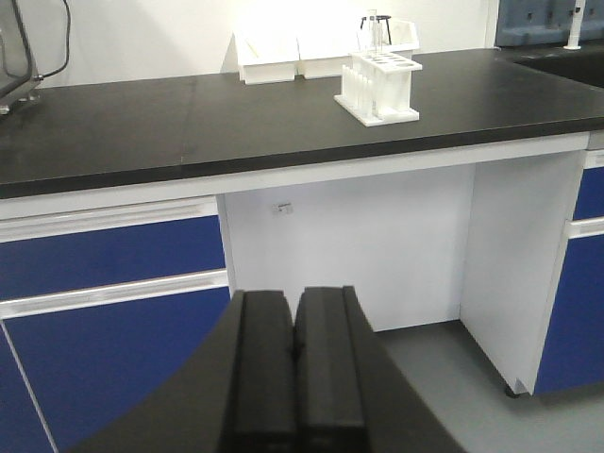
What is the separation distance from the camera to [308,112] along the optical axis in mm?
934

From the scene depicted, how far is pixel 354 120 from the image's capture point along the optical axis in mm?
869

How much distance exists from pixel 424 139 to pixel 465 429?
76.3 centimetres

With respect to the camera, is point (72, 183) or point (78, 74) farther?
point (78, 74)

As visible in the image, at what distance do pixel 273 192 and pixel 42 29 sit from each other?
0.77 m

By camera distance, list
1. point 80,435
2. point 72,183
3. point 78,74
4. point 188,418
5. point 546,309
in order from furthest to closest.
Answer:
point 78,74 → point 546,309 → point 80,435 → point 72,183 → point 188,418

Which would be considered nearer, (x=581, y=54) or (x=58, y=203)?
(x=58, y=203)

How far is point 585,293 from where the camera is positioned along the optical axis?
985 mm

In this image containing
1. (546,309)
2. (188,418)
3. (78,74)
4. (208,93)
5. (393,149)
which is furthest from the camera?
(78,74)

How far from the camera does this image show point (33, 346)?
837 mm

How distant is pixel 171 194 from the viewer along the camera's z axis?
753 millimetres

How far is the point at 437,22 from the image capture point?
143.0 cm

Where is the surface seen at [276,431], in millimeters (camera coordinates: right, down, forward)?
(-2, 36, 74)

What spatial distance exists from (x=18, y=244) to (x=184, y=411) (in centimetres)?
81.0

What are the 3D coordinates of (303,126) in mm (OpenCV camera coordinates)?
(22, -147, 858)

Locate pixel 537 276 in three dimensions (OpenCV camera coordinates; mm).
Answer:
(541, 156, 1033)

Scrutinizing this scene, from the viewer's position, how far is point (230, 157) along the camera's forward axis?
73.9 cm

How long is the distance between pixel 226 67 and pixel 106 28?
1.120 feet

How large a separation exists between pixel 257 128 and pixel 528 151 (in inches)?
18.91

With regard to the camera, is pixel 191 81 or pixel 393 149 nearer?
pixel 393 149

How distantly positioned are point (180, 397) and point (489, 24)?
1.62 m

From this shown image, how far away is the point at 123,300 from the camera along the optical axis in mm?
826

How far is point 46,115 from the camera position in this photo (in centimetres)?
104.1
